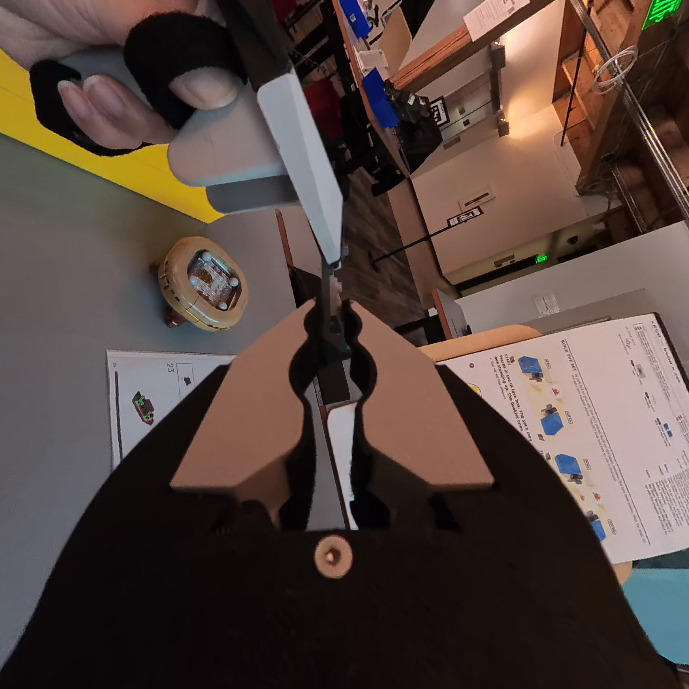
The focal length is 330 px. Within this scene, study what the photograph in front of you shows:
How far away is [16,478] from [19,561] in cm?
4.9

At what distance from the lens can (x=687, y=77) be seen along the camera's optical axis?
3474 mm

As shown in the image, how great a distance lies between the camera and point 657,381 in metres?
0.475

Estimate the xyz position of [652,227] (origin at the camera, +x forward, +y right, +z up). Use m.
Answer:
(4.493, 4.218, 1.621)

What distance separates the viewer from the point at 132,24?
0.353 ft

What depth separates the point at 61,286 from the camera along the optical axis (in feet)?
0.862

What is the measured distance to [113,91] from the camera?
0.424 feet

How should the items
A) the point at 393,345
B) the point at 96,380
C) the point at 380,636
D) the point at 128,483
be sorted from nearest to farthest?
the point at 380,636, the point at 128,483, the point at 393,345, the point at 96,380

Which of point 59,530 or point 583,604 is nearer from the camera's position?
point 583,604

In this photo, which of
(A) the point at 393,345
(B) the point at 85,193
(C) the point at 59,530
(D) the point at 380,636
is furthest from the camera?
(B) the point at 85,193

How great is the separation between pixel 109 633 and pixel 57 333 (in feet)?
0.949

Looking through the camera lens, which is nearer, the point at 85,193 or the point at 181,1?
the point at 181,1

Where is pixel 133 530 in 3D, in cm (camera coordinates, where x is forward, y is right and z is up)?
(5.8, -3.7, -3.2)

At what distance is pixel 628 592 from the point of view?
3.346 metres

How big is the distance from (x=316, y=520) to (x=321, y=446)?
99mm

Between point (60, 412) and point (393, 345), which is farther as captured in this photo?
point (60, 412)

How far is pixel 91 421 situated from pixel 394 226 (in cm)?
506.4

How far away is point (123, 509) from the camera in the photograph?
0.061 meters

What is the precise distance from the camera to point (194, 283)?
31.6cm

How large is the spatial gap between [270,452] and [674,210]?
20.852 ft

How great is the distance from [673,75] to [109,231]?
19.275ft

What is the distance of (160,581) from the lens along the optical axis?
0.049 m

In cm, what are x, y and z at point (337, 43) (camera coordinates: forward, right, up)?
(211.4, -5.6, 205.1)
